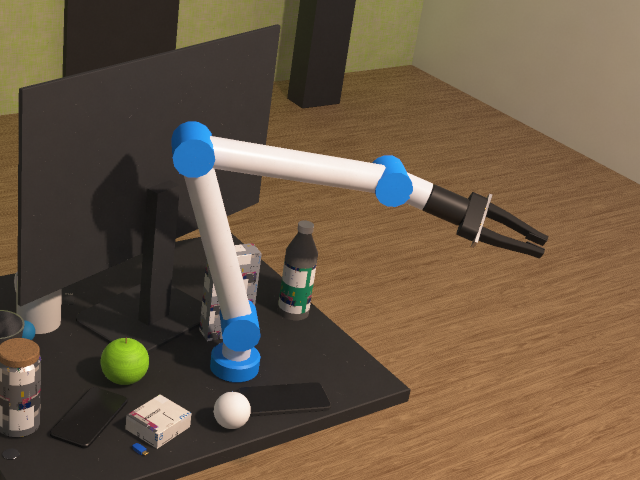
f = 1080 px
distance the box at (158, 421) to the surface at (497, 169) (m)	3.06
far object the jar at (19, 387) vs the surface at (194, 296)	surface at (194, 296)
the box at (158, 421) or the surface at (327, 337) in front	box at (158, 421)
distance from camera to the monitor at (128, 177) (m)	1.80
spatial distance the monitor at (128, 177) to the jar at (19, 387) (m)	0.40
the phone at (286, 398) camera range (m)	1.84
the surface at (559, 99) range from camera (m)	4.86
